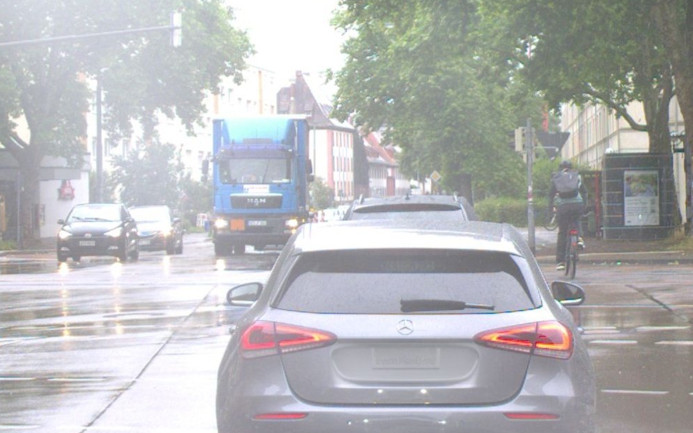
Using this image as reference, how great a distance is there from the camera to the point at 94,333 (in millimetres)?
10359

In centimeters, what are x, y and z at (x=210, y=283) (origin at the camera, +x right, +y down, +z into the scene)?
(-59, 29, 1051)

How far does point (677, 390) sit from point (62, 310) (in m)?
2.70

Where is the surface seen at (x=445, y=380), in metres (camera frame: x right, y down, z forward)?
(0.44, 0.71, 10.56)

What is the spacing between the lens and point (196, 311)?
10533 mm

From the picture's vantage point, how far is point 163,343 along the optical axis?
10.5 meters

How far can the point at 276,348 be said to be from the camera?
10670 millimetres

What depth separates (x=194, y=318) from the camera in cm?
1057

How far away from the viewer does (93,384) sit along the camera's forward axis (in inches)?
409

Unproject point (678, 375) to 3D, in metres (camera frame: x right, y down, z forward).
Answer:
(1.44, 0.68, 10.39)

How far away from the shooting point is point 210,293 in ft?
34.4

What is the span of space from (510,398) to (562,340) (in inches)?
13.6

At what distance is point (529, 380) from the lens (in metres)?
10.5

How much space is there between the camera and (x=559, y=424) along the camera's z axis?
10.5m
